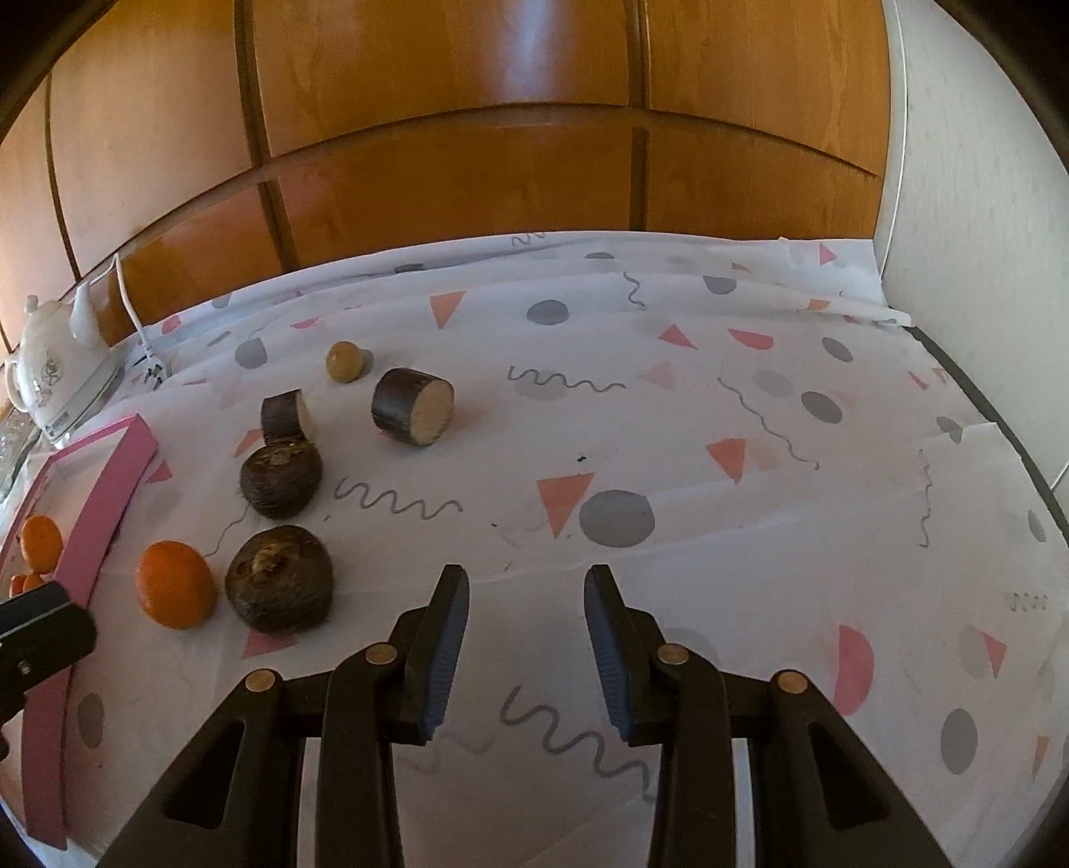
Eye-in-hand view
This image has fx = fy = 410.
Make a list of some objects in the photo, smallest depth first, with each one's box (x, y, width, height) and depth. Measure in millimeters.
brown sugarcane piece: [224, 525, 109, 109]; 123 mm
brown sugarcane piece: [239, 439, 84, 80]; 162 mm
brown sugarcane piece: [371, 368, 83, 79]; 179 mm
brown sugarcane piece: [261, 389, 53, 56]; 183 mm

